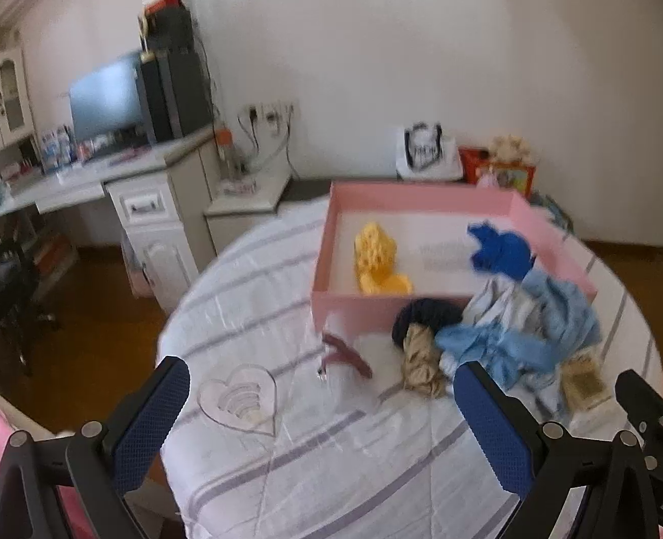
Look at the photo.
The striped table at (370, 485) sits 19.5cm from the camera.
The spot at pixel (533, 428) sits 6.7cm from the camera.
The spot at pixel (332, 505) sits 18.4cm from the camera.
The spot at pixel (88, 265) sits 189.0cm from the camera.
